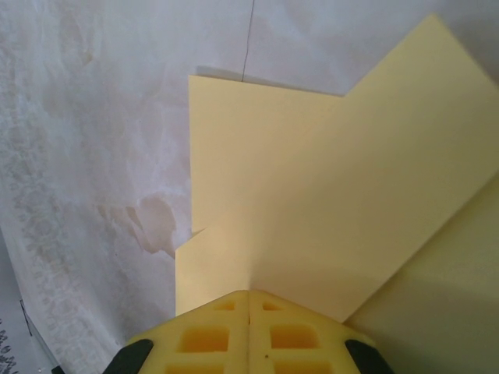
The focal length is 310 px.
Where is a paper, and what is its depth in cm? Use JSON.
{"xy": [387, 167], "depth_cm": 5.8}
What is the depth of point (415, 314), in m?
0.061
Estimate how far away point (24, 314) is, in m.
0.531
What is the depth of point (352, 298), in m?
0.070
